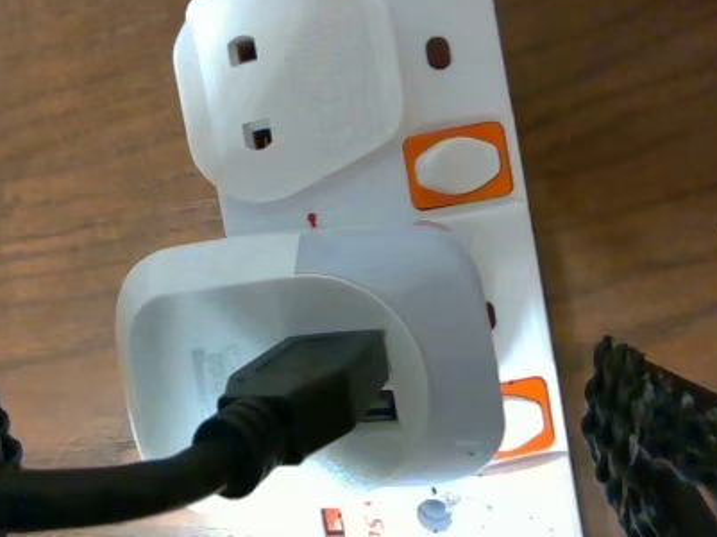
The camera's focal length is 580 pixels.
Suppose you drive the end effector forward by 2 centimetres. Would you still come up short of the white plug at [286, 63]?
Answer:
Yes
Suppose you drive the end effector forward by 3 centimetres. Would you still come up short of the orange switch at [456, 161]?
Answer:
Yes
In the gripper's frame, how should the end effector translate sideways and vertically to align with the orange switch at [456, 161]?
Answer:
The gripper should go 36 millimetres right and 31 millimetres up.
